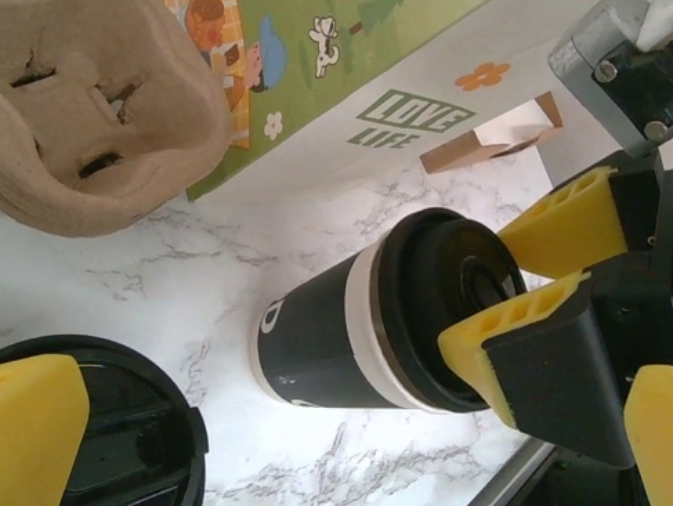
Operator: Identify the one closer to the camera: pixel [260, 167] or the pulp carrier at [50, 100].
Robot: That's the pulp carrier at [50, 100].
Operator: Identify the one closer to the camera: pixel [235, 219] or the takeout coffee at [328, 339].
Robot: That's the takeout coffee at [328, 339].
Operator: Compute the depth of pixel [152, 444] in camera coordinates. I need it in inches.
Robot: Its depth is about 7 inches.
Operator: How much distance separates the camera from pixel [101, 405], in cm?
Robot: Close to 17 centimetres.
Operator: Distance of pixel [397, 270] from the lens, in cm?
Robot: Looks like 22 centimetres.
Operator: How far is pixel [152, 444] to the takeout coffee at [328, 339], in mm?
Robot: Somewhere around 92 millimetres.
